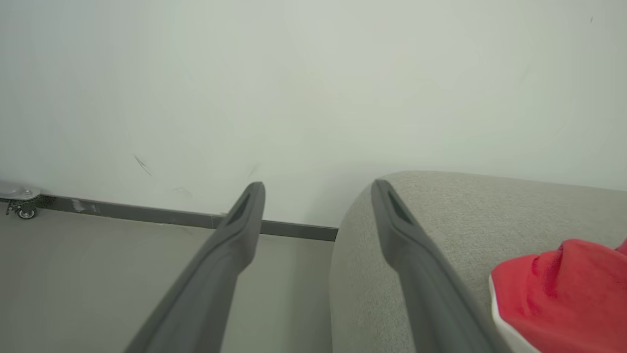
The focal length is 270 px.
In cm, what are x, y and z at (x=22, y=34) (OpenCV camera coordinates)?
(-59.0, -29.1, 51.3)

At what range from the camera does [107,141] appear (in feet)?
2.04

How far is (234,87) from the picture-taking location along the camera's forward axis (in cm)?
56.1

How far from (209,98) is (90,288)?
0.48 meters

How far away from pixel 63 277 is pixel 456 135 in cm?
91.9

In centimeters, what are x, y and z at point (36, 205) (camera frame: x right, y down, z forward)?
(-76.4, 7.5, 68.2)

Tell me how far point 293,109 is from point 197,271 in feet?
1.77

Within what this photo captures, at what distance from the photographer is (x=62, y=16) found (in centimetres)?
50.1

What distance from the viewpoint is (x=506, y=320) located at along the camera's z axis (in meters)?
0.17

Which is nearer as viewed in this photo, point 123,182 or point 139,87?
point 139,87

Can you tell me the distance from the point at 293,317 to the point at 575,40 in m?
0.76

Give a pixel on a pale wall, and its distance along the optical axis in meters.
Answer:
(303, 66), 0.539 meters

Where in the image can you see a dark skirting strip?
(146, 213)

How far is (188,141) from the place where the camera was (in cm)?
61.9

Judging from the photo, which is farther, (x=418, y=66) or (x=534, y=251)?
(x=418, y=66)

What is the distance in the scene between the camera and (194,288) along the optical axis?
6.4 cm

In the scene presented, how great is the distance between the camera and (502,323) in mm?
168

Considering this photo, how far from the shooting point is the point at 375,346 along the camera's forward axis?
247 millimetres

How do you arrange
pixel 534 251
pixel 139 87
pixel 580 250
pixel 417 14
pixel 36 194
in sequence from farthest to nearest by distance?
pixel 36 194, pixel 139 87, pixel 417 14, pixel 534 251, pixel 580 250
